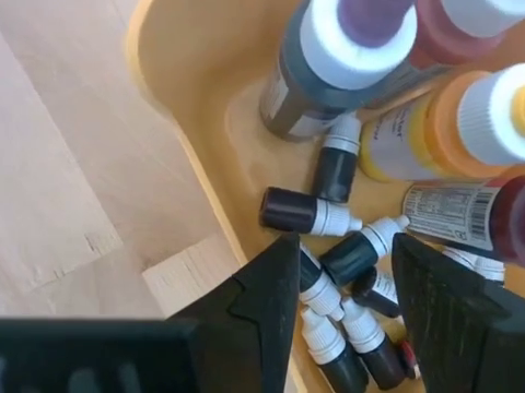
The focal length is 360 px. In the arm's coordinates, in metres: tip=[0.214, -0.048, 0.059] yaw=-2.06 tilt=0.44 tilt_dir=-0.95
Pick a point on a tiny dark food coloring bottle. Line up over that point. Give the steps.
Tiny dark food coloring bottle: at (334, 355)
Spot straight below the gripper: (305, 239)
Gap right in the picture: about 0.013 m
Gap up in the picture: about -0.055 m
Picture right, in the arm's axes = (cos(yaw), sin(yaw)) = (cos(-2.06), sin(-2.06)) = (-0.470, -0.883)
Picture up, in the arm's axes = (-sin(yaw), cos(yaw)) = (0.883, -0.470)
Move = gap right * picture right + gap up * picture up = 0.013 * (-0.470, -0.883) + (-0.055) * (0.883, -0.470) = (-0.055, 0.014) m
Goal = tip + move = (0.214, -0.048) + (-0.055, 0.014) = (0.159, -0.034) m
Distance to move = sqrt((-0.055)^2 + 0.014^2) = 0.057 m
Lined up before the move (within 0.02 m)? 0.057 >= 0.02, so no
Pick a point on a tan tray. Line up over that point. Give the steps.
Tan tray: at (202, 44)
Spot straight below the gripper: (305, 239)
Gap right in the picture: about -0.044 m
Gap up in the picture: about 0.073 m
Picture right, in the arm's axes = (cos(yaw), sin(yaw)) = (cos(-2.06), sin(-2.06)) = (-0.470, -0.883)
Picture up, in the arm's axes = (-sin(yaw), cos(yaw)) = (0.883, -0.470)
Move = gap right * picture right + gap up * picture up = -0.044 * (-0.470, -0.883) + 0.073 * (0.883, -0.470) = (0.085, 0.005) m
Goal = tip + move = (0.214, -0.048) + (0.085, 0.005) = (0.299, -0.043) m
Distance to move = sqrt(0.085^2 + 0.005^2) = 0.085 m
Lined up before the move (within 0.02 m)? 0.085 >= 0.02, so no
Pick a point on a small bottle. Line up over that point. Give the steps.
Small bottle: at (294, 212)
Spot straight below the gripper: (305, 239)
Gap right in the picture: about -0.006 m
Gap up in the picture: about 0.013 m
Picture right, in the arm's axes = (cos(yaw), sin(yaw)) = (cos(-2.06), sin(-2.06)) = (-0.470, -0.883)
Picture up, in the arm's axes = (-sin(yaw), cos(yaw)) = (0.883, -0.470)
Move = gap right * picture right + gap up * picture up = -0.006 * (-0.470, -0.883) + 0.013 * (0.883, -0.470) = (0.014, -0.001) m
Goal = tip + move = (0.214, -0.048) + (0.014, -0.001) = (0.228, -0.049) m
Distance to move = sqrt(0.014^2 + (-0.001)^2) = 0.014 m
Lined up before the move (within 0.02 m)? 0.014 < 0.02, so yes
